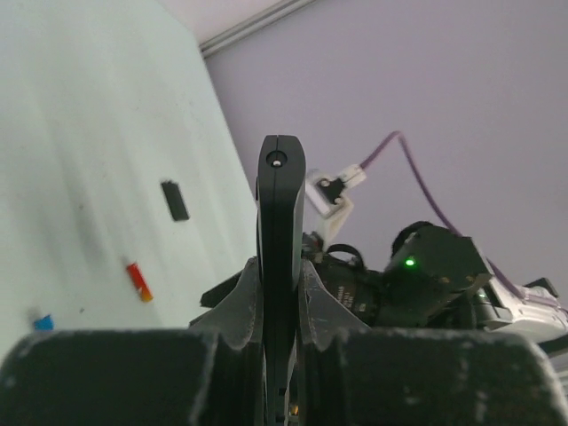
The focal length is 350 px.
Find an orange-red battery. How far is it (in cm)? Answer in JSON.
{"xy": [138, 281], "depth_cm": 35.4}
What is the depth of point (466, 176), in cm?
78.4
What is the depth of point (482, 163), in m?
0.77
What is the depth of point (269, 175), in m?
0.09
